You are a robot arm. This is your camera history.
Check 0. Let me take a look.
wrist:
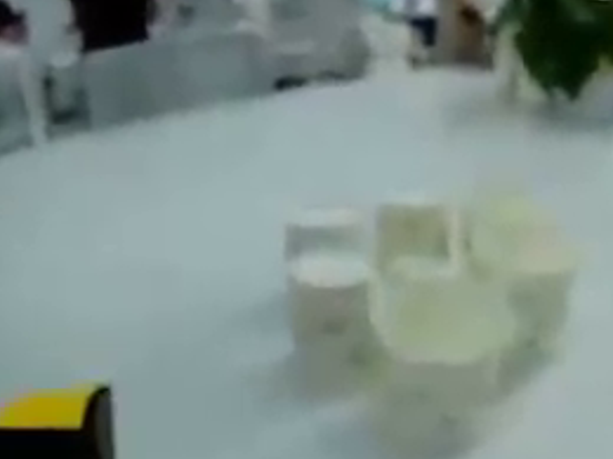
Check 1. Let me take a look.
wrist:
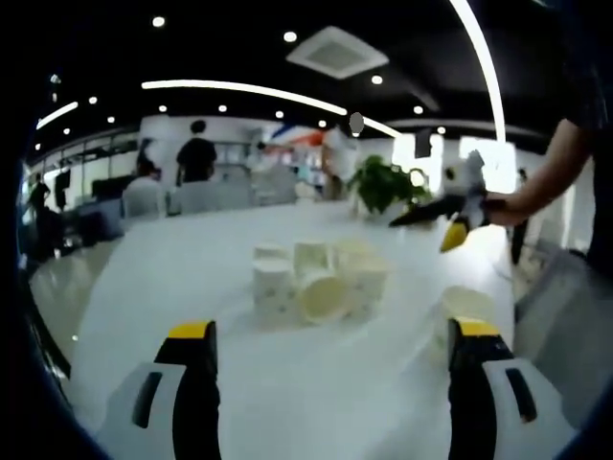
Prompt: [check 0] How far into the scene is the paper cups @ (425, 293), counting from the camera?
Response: Roughly 0.288 m.

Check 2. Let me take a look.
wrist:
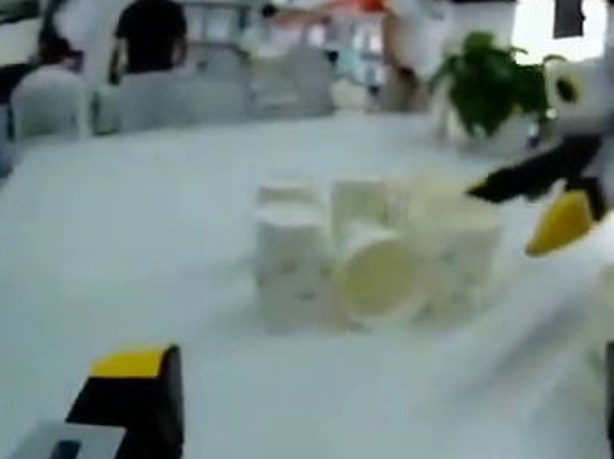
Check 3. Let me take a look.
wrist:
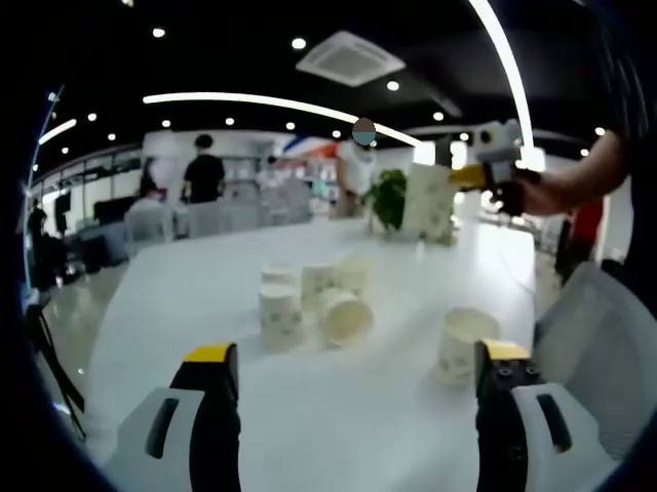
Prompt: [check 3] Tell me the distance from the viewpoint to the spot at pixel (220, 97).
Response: 2.344 m from the camera.

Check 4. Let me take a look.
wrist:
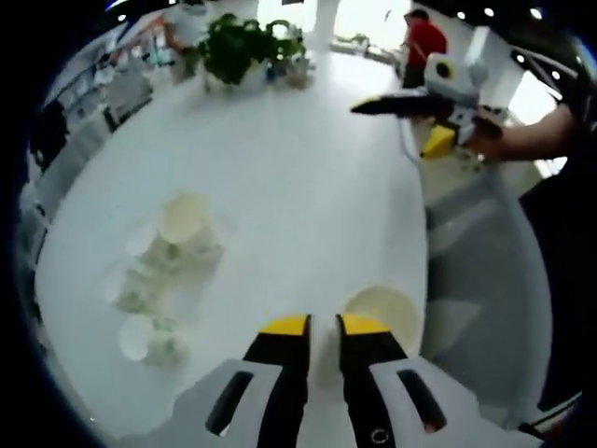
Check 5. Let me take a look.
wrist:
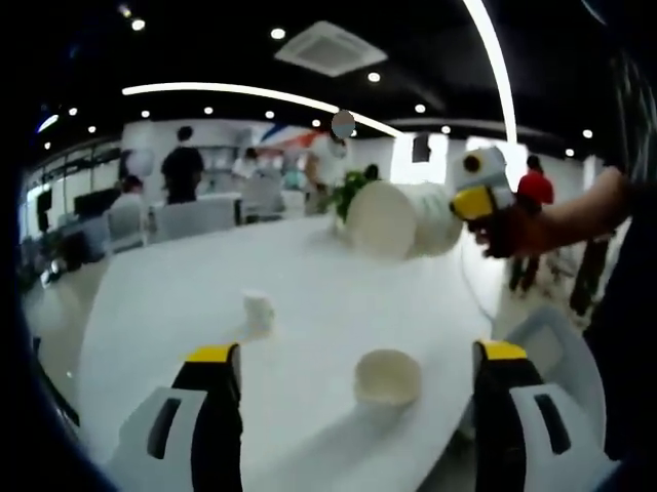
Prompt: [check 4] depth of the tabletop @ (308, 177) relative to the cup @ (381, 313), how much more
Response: Depth difference is 0.190 m.

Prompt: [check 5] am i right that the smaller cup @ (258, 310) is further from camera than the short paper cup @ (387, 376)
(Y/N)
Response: Y

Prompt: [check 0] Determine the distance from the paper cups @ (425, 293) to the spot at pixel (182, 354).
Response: I get 0.197 m.

